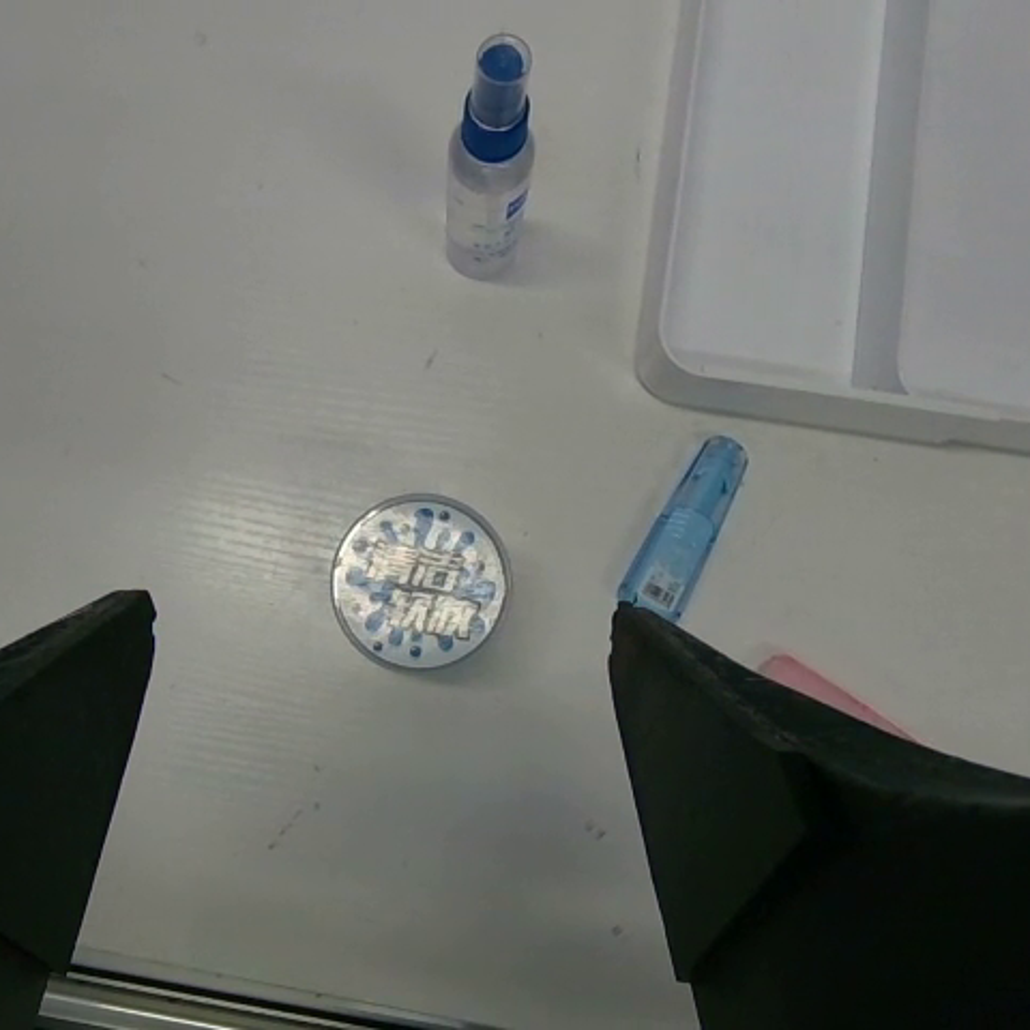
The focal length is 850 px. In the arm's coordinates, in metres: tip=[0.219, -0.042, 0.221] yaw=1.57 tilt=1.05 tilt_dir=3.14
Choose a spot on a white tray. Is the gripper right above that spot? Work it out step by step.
White tray: at (874, 245)
Going straight down, the gripper lands at: (393, 638)
Error right in the picture ≈ 0.211 m
Error up in the picture ≈ 0.175 m
Picture right, in the arm's axes = (cos(yaw), sin(yaw)) = (cos(1.57), sin(1.57)) = (0.001, 1.000)
Picture up, in the arm's axes = (-sin(yaw), cos(yaw)) = (-1.000, 0.001)
Move = error right × picture right + error up × picture up = 0.211 × (0.001, 1.000) + 0.175 × (-1.000, 0.001) = (-0.175, 0.211) m
Goal = tip + move = (0.219, -0.042) + (-0.175, 0.211) = (0.044, 0.169) m
Distance to move = √((-0.175)² + 0.211²) = 0.274 m
Lined up (within 0.02 m)? 0.274 ≥ 0.02, so no
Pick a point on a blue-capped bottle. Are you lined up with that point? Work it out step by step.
Blue-capped bottle: at (492, 140)
Going straight down, the gripper lands at: (393, 638)
Error right in the picture ≈ 0.033 m
Error up in the picture ≈ 0.165 m
Picture right, in the arm's axes = (cos(yaw), sin(yaw)) = (cos(1.57), sin(1.57)) = (0.001, 1.000)
Picture up, in the arm's axes = (-sin(yaw), cos(yaw)) = (-1.000, 0.001)
Move = error right × picture right + error up × picture up = 0.033 × (0.001, 1.000) + 0.165 × (-1.000, 0.001) = (-0.165, 0.033) m
Goal = tip + move = (0.219, -0.042) + (-0.165, 0.033) = (0.054, -0.009) m
Distance to move = √((-0.165)² + 0.033²) = 0.168 m
Lined up (within 0.02 m)? 0.168 ≥ 0.02, so no
